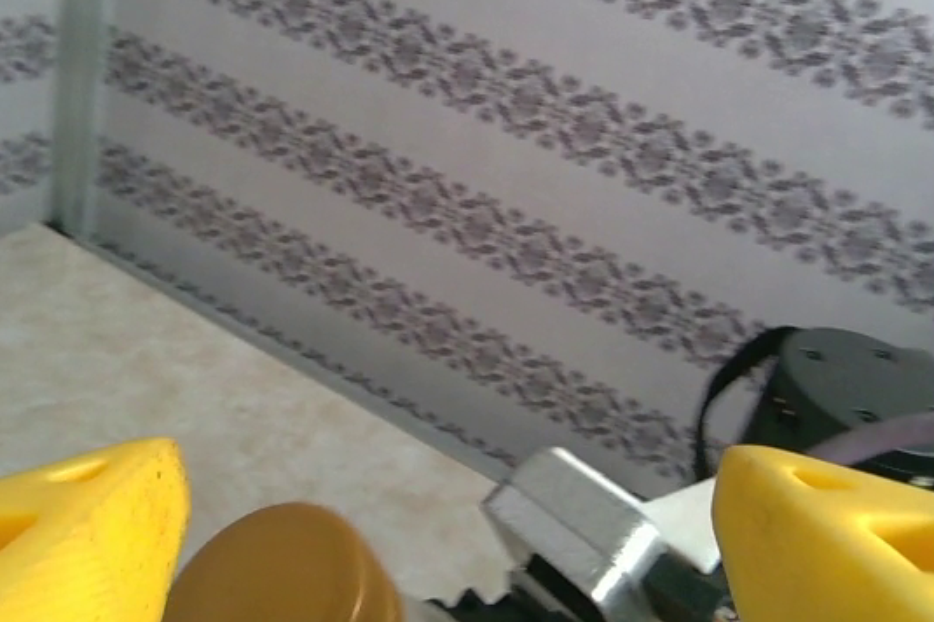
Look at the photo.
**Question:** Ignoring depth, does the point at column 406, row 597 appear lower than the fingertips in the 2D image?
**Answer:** Yes.

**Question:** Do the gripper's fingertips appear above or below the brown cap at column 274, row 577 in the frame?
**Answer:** Above.

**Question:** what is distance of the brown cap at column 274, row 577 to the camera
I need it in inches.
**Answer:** About 4.5 in.

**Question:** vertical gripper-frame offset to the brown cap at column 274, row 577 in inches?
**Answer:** 1.2 in down.

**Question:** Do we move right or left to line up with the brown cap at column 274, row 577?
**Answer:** Left.

